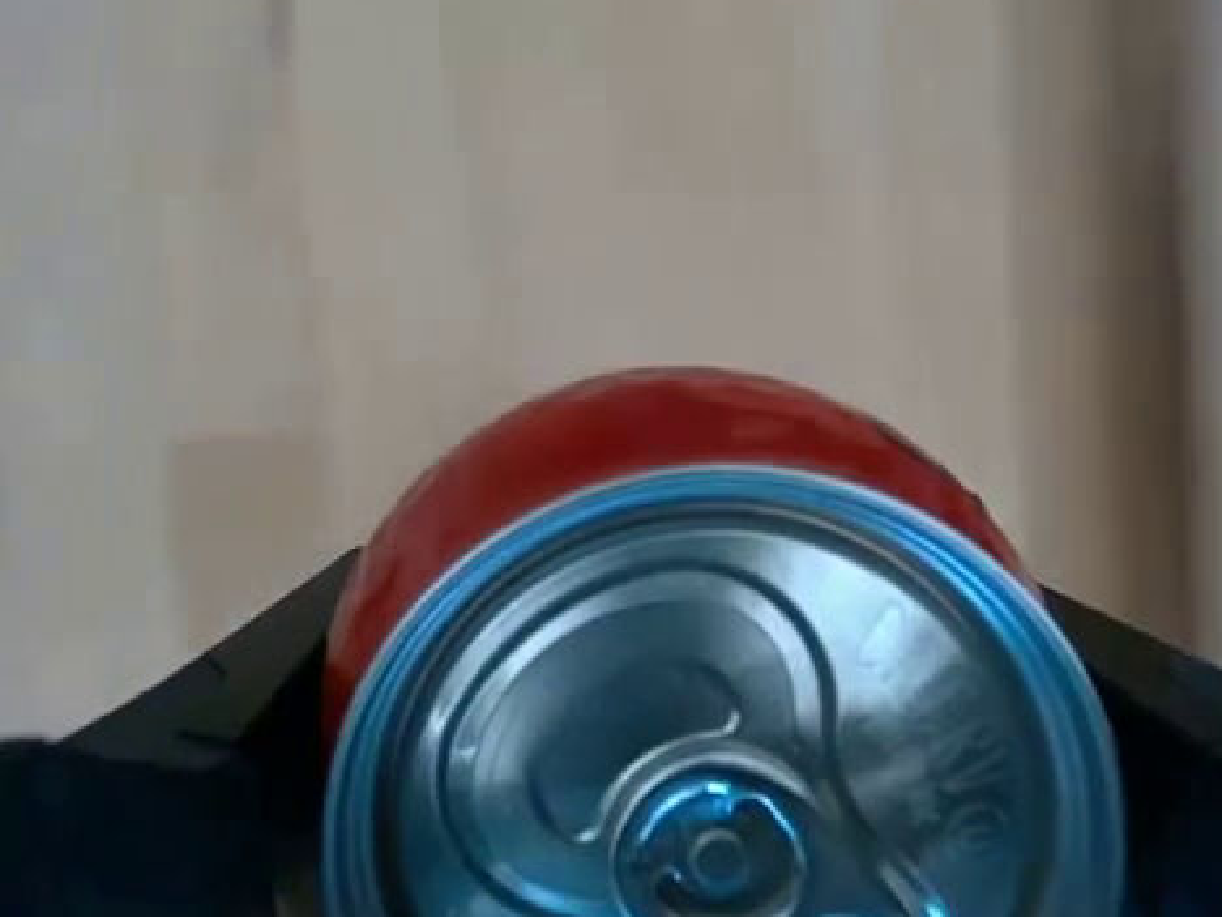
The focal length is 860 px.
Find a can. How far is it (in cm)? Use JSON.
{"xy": [711, 701], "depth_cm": 6.7}
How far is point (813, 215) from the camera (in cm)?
28.2
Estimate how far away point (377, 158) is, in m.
0.26
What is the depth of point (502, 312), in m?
0.27
